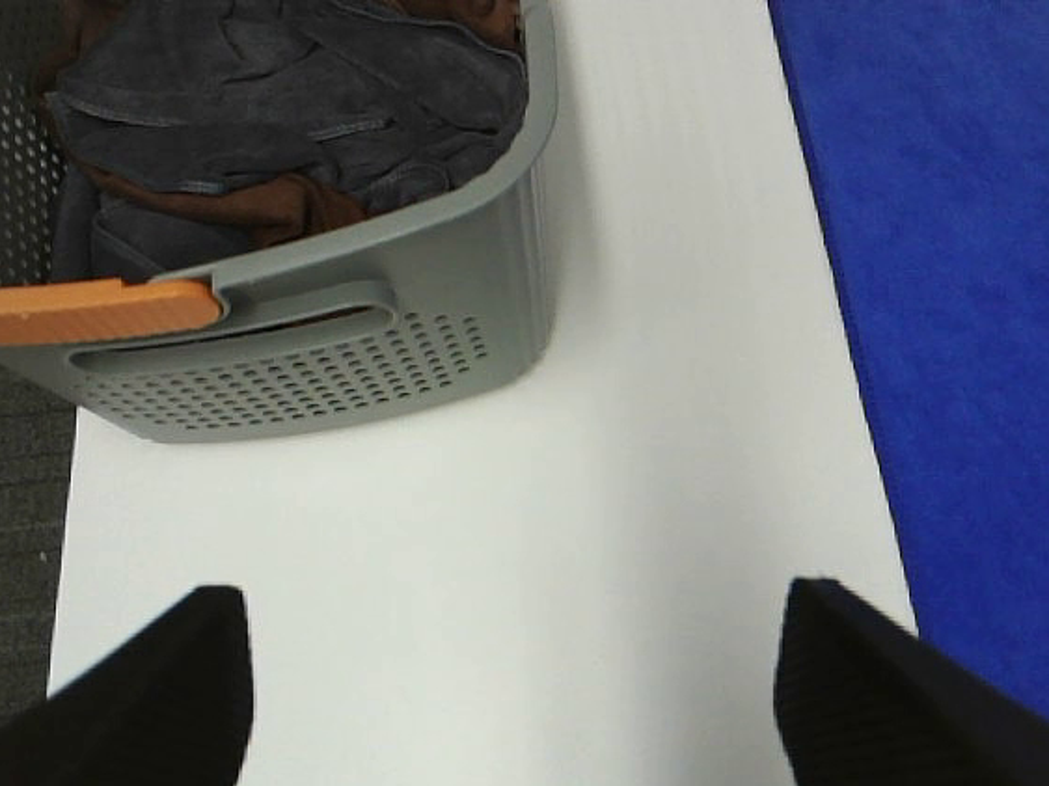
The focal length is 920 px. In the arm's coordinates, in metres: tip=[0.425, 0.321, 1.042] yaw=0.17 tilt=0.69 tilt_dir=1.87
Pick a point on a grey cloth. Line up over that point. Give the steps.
Grey cloth: pixel (204, 97)
Where the gripper would land: (571, 692)
Gap right in the picture ≈ -0.183 m
Gap up in the picture ≈ 0.291 m
Picture right, in the arm's axes = (cos(yaw), sin(yaw)) = (cos(0.17), sin(0.17)) = (0.986, 0.169)
Picture up, in the arm's axes = (-sin(yaw), cos(yaw)) = (-0.169, 0.986)
Move = gap right × picture right + gap up × picture up = -0.183 × (0.986, 0.169) + 0.291 × (-0.169, 0.986) = (-0.230, 0.256) m
Goal = tip + move = (0.425, 0.321) + (-0.230, 0.256) = (0.195, 0.577) m
Distance to move = √((-0.230)² + 0.256²) = 0.344 m
Lined up to begin with (within 0.02 m)? 0.344 ≥ 0.02, so no
